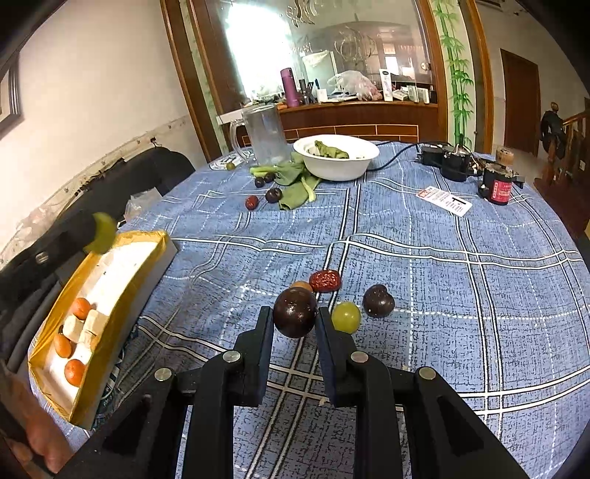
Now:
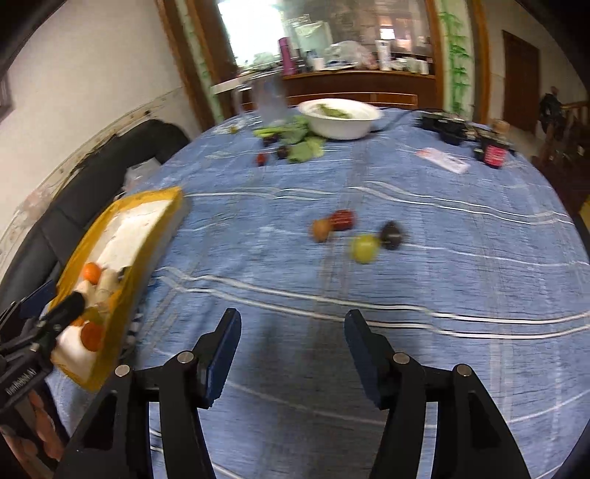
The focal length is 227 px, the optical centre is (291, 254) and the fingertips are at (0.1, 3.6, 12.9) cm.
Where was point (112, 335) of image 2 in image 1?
[93, 377]
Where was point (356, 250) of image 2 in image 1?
[336, 318]
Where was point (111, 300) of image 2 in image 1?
[93, 342]
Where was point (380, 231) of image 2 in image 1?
[367, 295]
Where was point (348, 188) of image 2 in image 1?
[337, 242]
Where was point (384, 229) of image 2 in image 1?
[370, 293]
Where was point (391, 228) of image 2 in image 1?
[377, 295]
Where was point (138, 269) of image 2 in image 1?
[120, 314]
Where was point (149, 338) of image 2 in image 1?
[125, 388]
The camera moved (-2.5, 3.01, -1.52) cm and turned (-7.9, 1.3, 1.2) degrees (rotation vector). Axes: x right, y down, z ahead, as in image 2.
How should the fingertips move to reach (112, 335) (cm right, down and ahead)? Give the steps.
In image 1: (93, 377)
Lens distortion: too large to triangulate
Depth by eye ≈ 16.0 cm
Right of the camera ≈ -17.6 cm
Down from the camera ≈ 7.9 cm
Offset = (right, down, depth) - fingertips = (-17.6, 7.9, 16.0) - (0.1, 3.6, 12.9) = (-17.7, 4.3, 3.1) cm
Between the fingers? no
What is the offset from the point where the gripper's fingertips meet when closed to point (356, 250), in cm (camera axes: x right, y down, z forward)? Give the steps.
In image 1: (336, 318)
Lens distortion: too large to triangulate
Depth by eye ≈ 18.5 cm
Right of the camera = (x - centre x) · depth / focal length = (356 - 291) · 18.5 / 227 = 5.3 cm
Down from the camera = (y - centre y) · depth / focal length = (250 - 254) · 18.5 / 227 = -0.3 cm
Offset = (right, down, depth) - fingertips = (5.3, -0.3, 18.5) - (0.1, 3.6, 12.9) = (5.2, -3.9, 5.6) cm
Between the fingers? no
